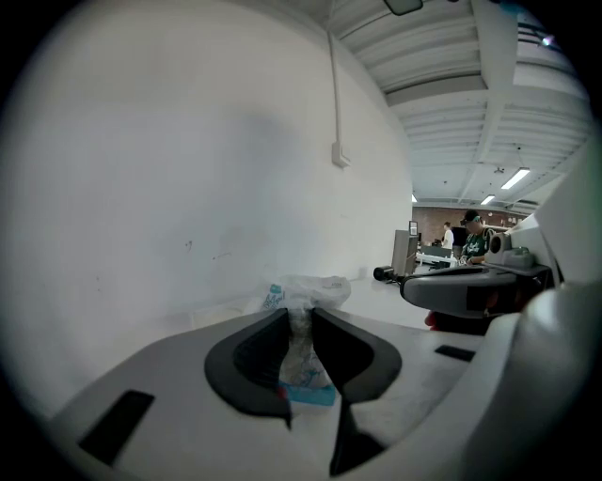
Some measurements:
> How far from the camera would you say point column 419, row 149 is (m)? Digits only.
2.08
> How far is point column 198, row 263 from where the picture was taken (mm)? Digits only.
296
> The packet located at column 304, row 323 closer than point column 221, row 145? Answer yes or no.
yes
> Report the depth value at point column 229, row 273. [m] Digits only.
0.35
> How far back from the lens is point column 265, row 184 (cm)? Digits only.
38
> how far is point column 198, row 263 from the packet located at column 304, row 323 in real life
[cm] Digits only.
32
